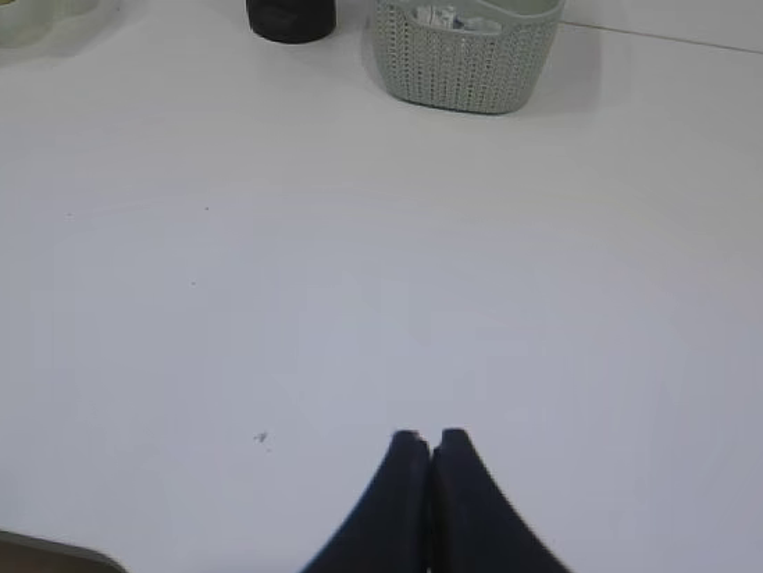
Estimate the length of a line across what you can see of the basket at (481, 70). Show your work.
True span ≈ 13.3 cm
Opposite edges: (375, 57), (546, 57)
Apparent span = 546 − 375 = 171 px
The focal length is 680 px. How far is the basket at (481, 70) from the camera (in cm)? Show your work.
Distance = focal length × true span ÷ apparent span = 680 × 13.3 ÷ 171 = 52.9 cm
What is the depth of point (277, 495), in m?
0.34
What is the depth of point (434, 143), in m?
0.53
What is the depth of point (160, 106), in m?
0.54
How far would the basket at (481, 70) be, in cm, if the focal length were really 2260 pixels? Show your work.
Distance = focal length × true span ÷ apparent span = 2260 × 13.3 ÷ 171 = 175.8 cm
